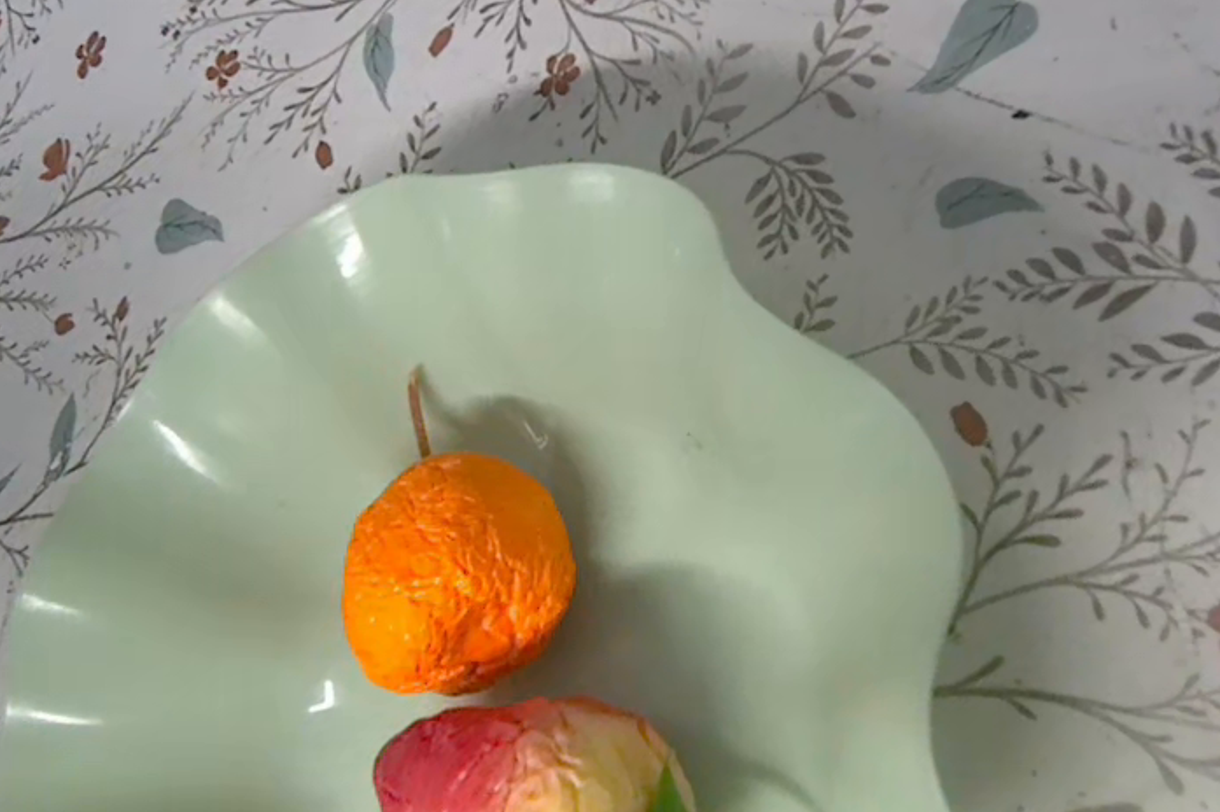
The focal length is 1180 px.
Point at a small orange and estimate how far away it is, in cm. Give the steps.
Position in the image: (461, 545)
Edge pixels: (361, 518), (570, 599)
Apparent size = √((570 - 361)² + (599 - 518)²) = 224 px
Actual size ≈ 4.8 cm
Distance from the camera = focal length · actual size / apparent size = 1180 · 4.8 / 224 = 25.3 cm
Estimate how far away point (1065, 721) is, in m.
0.228
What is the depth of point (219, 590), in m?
0.284
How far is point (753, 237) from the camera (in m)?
0.290
